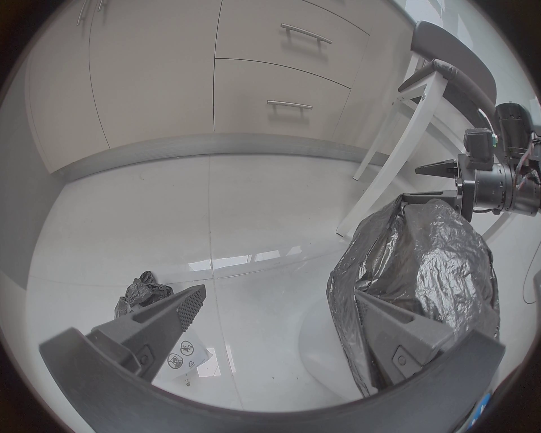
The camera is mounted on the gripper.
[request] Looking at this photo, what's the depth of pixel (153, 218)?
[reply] roughly 31.2 cm
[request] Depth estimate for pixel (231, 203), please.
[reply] roughly 38.8 cm
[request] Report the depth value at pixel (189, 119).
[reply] roughly 35.1 cm
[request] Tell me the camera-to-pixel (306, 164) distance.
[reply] roughly 59.4 cm
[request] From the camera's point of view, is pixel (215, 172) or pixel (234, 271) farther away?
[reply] pixel (215, 172)
